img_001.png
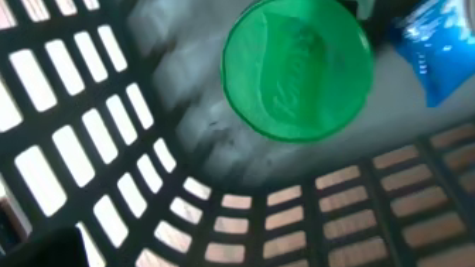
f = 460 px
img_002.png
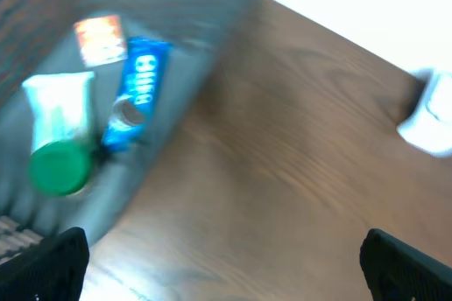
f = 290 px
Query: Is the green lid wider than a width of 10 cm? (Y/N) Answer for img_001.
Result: N.
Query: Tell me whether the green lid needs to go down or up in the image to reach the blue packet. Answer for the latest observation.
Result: Up.
